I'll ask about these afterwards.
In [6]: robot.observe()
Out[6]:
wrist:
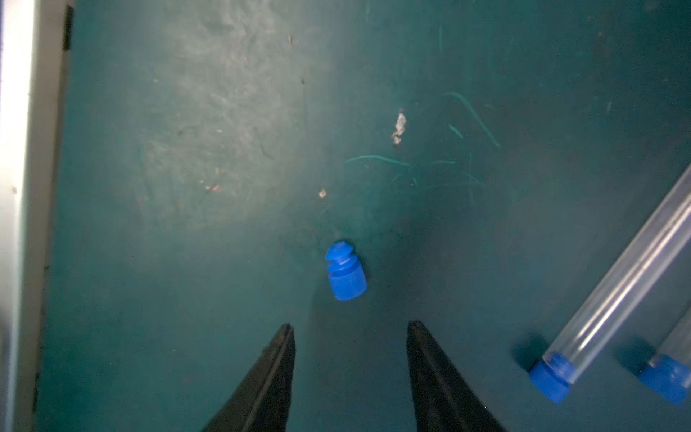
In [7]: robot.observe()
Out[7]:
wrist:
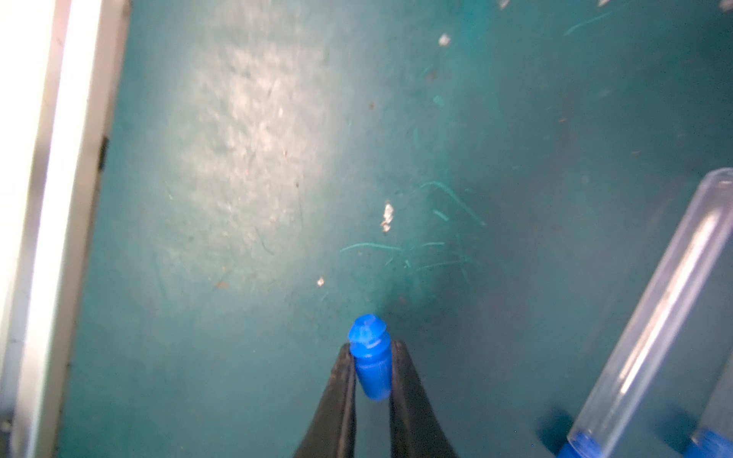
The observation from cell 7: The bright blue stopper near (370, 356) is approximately 0.5 inches in width.
